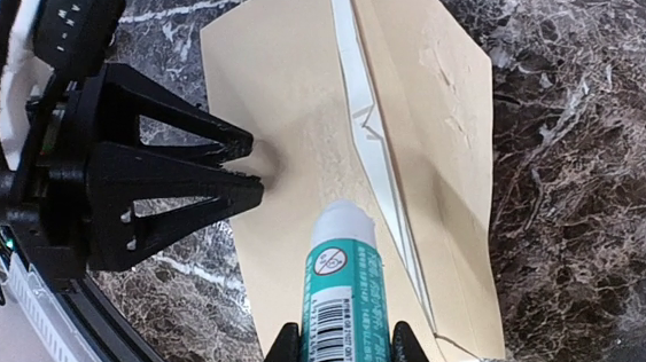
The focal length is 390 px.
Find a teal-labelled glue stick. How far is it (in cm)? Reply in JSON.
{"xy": [345, 344], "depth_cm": 7.8}
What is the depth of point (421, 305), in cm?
15.9
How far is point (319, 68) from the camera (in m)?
0.197
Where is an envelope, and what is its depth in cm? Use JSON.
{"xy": [358, 86], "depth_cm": 18.6}
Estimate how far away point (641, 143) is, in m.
0.135
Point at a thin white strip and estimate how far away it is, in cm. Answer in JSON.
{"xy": [366, 122], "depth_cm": 18.1}
